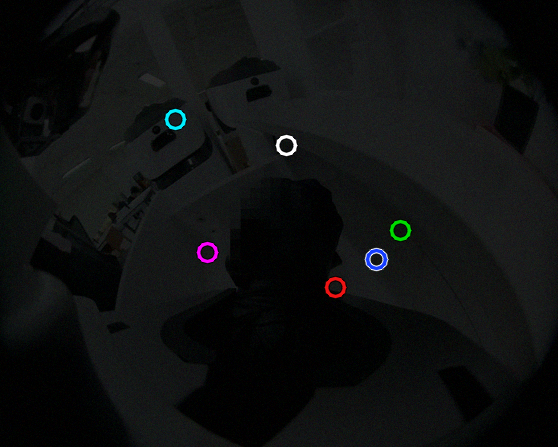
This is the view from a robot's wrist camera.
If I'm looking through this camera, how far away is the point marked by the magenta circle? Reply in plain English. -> The point marked by the magenta circle appears at a camera distance of 21.7 cm.
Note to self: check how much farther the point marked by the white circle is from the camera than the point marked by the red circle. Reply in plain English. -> The extra depth of the point marked by the white circle over the point marked by the red circle is 3.1 cm.
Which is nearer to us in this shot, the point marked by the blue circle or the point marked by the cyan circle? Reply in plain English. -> The point marked by the blue circle and the point marked by the cyan circle differ in depth, and the closer of them is the point marked by the blue circle.
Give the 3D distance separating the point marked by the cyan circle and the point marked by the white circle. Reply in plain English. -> The distance separating the point marked by the cyan circle and the point marked by the white circle is roughly 76.9 cm.
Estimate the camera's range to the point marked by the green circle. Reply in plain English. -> By my estimate, the point marked by the green circle is 14.7 cm from the camera.
